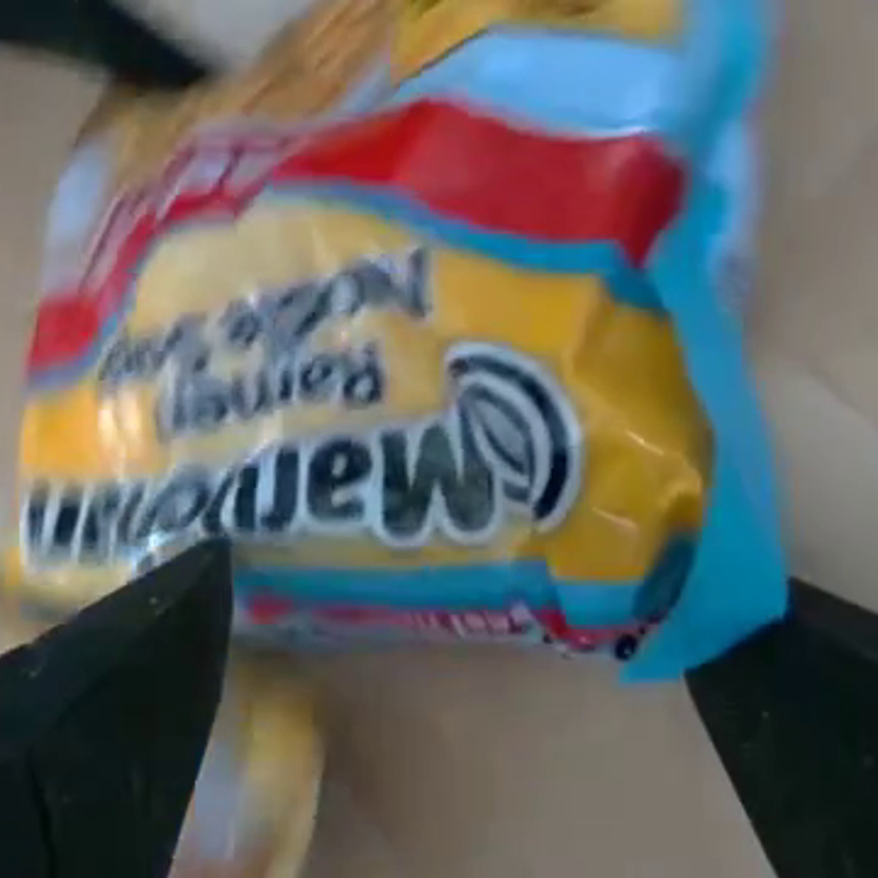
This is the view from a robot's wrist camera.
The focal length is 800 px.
Question: How far is the fingertip position from the packet seen at column 369, row 418? Use centimetres. Round it.
Answer: 3 cm.

